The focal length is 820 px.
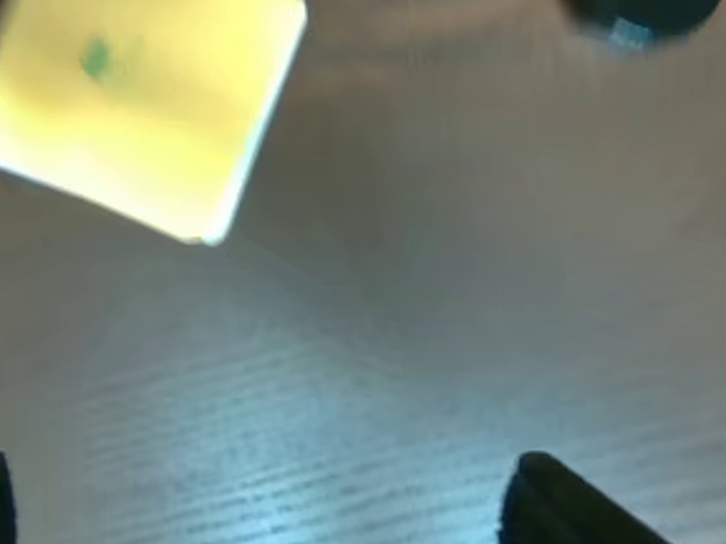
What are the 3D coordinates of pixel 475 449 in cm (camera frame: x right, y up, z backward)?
(3.5, -5.8, -28.1)

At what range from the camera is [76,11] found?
0.226 metres

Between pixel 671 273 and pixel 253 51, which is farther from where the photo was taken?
pixel 671 273

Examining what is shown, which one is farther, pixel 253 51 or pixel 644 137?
pixel 644 137

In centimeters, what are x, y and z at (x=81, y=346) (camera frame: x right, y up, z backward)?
(-9.0, -2.4, -25.6)

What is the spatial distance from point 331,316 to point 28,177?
0.104 metres

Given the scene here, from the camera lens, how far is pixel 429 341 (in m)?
0.274

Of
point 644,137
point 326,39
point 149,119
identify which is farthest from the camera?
point 644,137

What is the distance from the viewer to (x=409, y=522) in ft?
0.922

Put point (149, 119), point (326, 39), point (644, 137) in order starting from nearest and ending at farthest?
point (149, 119) → point (326, 39) → point (644, 137)

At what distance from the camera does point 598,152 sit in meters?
0.274

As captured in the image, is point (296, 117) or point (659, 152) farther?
point (659, 152)

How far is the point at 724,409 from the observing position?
0.960 feet

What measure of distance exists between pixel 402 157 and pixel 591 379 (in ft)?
0.316

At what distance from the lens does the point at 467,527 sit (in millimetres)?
284

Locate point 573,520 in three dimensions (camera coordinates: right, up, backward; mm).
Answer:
(19, -23, -82)

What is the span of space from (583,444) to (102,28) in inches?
8.01

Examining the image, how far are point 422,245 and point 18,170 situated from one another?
12.8cm

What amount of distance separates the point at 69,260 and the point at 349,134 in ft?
0.320

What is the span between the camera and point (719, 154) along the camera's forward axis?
281 millimetres

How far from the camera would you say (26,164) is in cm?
22.9

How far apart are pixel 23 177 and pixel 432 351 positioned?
0.142 meters

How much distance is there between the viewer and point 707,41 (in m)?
0.275
